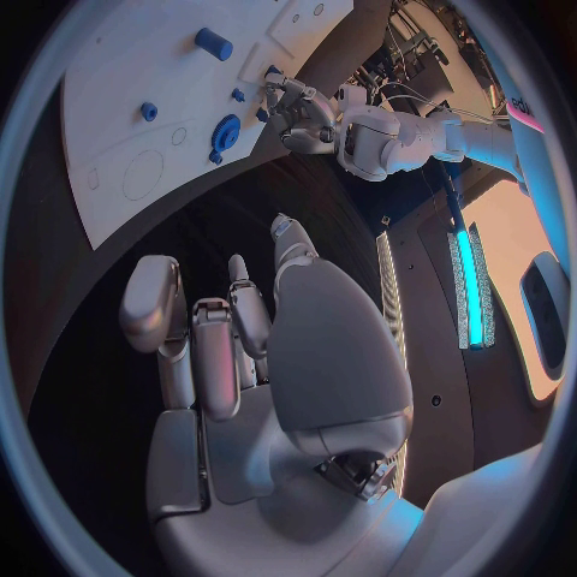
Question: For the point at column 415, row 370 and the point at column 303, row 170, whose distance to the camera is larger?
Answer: point at column 303, row 170

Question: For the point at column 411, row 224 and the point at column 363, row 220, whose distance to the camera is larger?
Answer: point at column 363, row 220

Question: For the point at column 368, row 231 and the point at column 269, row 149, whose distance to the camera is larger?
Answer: point at column 368, row 231

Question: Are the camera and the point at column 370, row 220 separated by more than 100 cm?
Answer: Yes.

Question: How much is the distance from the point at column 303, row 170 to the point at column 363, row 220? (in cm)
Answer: 144

